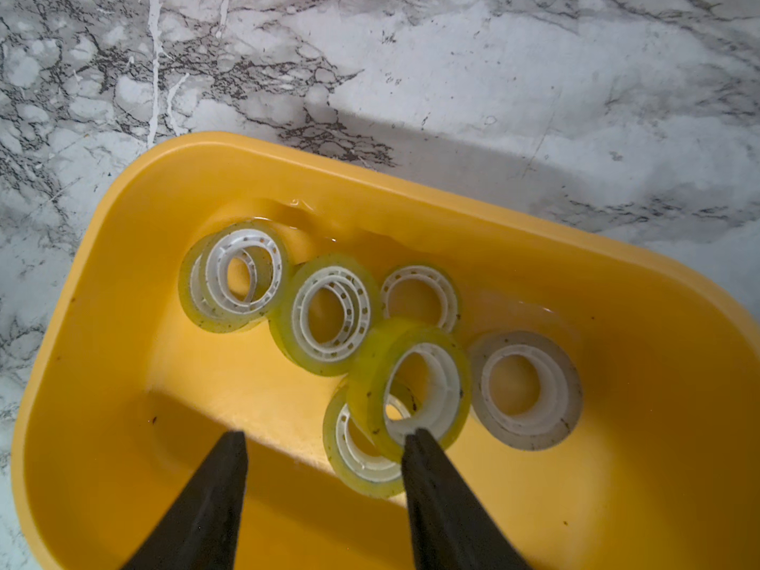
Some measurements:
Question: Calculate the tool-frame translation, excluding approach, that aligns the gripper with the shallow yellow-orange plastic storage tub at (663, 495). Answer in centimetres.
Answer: Right 12.5 centimetres, then down 4.7 centimetres

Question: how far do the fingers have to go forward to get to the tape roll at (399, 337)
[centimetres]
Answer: 5.4 centimetres

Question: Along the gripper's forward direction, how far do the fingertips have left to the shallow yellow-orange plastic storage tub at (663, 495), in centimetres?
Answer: 2.1 centimetres

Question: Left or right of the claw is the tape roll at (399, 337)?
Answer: Right

